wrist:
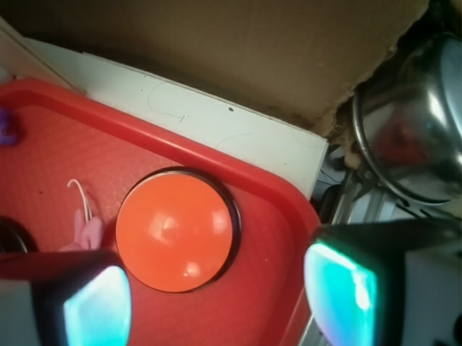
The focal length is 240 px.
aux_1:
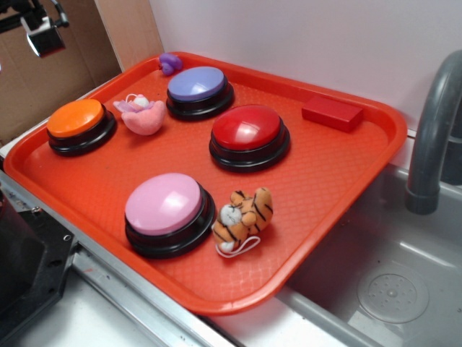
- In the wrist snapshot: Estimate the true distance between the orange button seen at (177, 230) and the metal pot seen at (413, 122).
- 16cm
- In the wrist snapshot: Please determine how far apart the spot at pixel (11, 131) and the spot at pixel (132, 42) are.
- 12cm
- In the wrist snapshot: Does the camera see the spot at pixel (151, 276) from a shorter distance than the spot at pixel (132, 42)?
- yep
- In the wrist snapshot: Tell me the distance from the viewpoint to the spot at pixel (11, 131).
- 17cm
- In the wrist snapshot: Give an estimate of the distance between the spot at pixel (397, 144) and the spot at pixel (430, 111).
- 3cm
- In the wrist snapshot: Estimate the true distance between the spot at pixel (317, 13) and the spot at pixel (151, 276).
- 17cm
